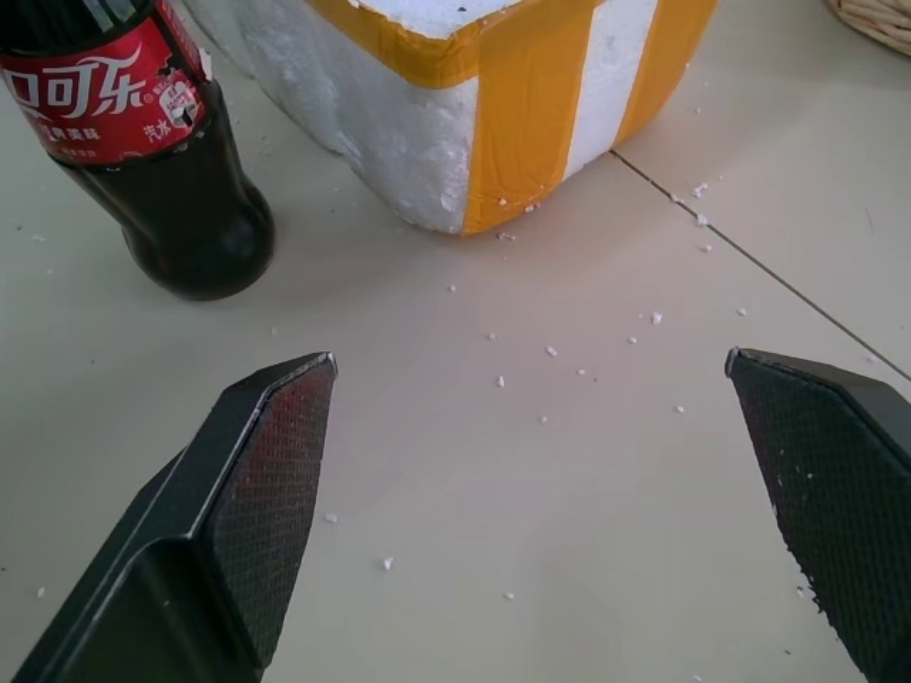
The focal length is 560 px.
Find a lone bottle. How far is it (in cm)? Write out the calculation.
Pixel: (148, 157)
Opposite edges: (71, 177), (217, 84)
Apparent size = √((217 - 71)² + (177 - 84)²) = 173 px
True size ≈ 5.3 cm
Depth = focal length × true size / apparent size = 560 × 5.3 / 173 = 17.2 cm
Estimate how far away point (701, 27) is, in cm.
23.2
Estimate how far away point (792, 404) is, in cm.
8.2
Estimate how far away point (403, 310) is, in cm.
23.1
